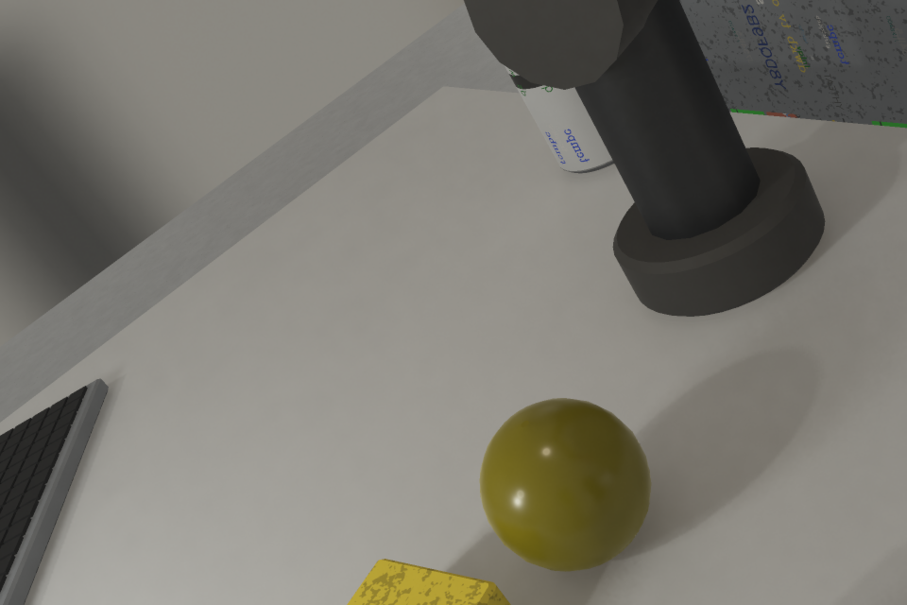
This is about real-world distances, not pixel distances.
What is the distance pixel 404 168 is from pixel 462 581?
564 millimetres

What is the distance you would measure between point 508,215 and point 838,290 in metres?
0.29

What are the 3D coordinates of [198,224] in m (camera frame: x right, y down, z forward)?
(-1.110, -0.340, 4.338)

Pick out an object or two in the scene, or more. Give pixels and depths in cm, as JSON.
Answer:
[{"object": "ball", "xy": [565, 484], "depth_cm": 35.8}]

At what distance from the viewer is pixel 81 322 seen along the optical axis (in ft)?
13.39

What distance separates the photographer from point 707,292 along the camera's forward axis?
1.553ft

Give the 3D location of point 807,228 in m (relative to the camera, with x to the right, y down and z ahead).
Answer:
(0.168, -0.035, 0.472)

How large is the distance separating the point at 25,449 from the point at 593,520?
1.897 feet

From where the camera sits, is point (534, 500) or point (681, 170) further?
point (681, 170)

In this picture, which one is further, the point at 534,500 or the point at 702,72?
the point at 702,72

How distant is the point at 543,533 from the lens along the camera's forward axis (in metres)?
0.36

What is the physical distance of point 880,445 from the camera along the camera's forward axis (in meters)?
0.37

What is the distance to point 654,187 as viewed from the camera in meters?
0.47

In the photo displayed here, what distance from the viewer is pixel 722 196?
470mm

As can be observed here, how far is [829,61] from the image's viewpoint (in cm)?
94.3

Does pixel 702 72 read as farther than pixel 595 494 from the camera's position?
Yes

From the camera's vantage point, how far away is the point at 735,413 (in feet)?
1.39

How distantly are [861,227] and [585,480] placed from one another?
0.708 ft
